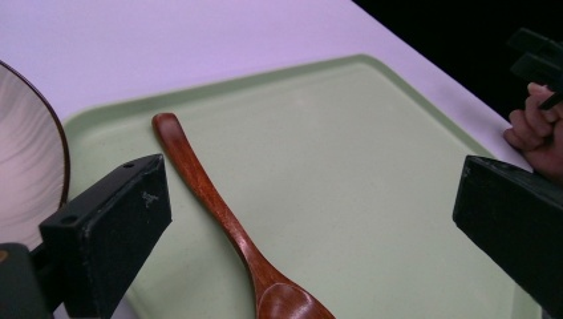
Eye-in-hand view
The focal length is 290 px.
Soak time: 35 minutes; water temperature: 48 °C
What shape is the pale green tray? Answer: Rectangular with rounded corners
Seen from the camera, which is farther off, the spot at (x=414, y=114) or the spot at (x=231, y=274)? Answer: The spot at (x=414, y=114).
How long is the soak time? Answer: The soak time is 35 minutes.
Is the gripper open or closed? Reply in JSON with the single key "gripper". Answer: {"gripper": "open"}
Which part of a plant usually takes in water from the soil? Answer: The roots
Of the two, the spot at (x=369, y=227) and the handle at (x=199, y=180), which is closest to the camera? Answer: Should be the handle at (x=199, y=180).
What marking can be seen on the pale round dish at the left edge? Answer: It has faint streaky lines across its surface and a dark rim.
